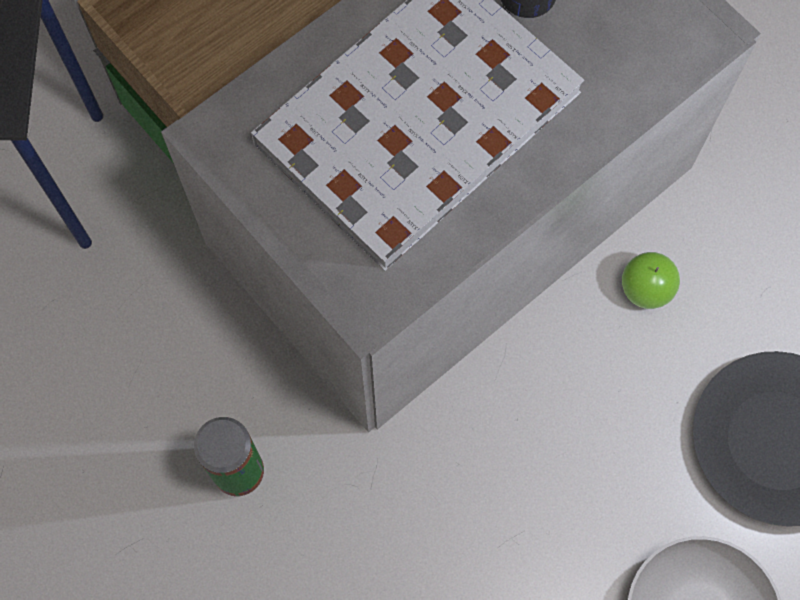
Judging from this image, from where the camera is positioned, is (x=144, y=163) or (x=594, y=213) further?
(x=144, y=163)

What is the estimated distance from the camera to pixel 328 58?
1159 mm

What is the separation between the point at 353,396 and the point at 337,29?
0.350 m

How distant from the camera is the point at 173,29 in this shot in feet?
4.301

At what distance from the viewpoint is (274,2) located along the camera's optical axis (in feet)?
4.334

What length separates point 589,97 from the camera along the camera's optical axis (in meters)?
1.146

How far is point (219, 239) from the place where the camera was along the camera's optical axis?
1284 mm

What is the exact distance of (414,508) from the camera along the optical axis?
4.272 ft

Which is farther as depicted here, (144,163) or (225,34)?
(144,163)

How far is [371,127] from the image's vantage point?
111.1 cm

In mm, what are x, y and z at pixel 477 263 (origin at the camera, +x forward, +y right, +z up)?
(1095, 66, 31)

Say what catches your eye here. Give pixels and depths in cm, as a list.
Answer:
- can (229, 456): 118.3 cm

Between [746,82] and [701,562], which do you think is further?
[746,82]

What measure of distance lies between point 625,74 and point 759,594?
52.5 cm

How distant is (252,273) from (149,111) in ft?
0.719

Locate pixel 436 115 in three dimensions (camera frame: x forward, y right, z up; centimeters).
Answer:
(111.4, 3.2, 16.1)

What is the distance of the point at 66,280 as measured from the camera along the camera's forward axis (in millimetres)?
1381

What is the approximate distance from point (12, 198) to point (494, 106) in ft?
1.944
